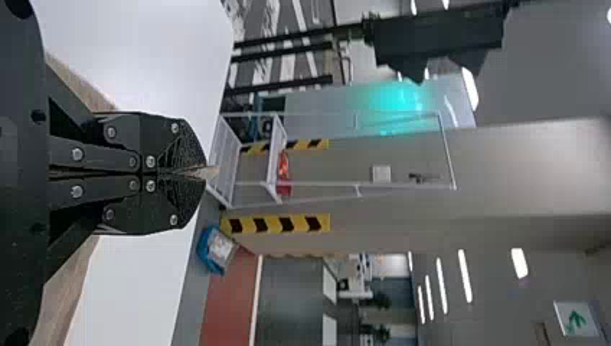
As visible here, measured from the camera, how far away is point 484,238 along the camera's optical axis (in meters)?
2.246

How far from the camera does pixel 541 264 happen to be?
10.203 feet

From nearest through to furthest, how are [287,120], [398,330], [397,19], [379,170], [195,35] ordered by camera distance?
[195,35], [397,19], [379,170], [287,120], [398,330]

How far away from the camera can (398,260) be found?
13.135m

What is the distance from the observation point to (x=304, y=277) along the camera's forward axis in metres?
4.952

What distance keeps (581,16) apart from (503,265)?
2.951 m

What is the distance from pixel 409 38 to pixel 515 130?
1.021 meters

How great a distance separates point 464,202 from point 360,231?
693 mm

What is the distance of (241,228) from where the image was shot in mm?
2264

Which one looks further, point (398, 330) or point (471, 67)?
point (398, 330)

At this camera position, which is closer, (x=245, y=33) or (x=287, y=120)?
(x=287, y=120)

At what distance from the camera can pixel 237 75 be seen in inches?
110.09

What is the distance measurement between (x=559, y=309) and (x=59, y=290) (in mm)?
3138

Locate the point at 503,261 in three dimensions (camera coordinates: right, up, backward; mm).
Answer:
(2524, -1174, -4048)

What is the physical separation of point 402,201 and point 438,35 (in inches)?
40.51

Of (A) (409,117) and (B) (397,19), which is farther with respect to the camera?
(A) (409,117)

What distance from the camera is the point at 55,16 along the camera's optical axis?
1.028 feet

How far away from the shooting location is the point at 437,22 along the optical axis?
5.896 ft

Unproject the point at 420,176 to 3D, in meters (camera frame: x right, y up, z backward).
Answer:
(0.721, -0.032, -2.052)

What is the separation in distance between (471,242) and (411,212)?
71.6cm

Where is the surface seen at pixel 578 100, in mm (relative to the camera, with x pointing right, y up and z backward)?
(2133, 568, -2463)

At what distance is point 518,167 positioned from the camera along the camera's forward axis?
6.594ft

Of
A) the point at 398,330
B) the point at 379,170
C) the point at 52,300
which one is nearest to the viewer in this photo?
the point at 52,300
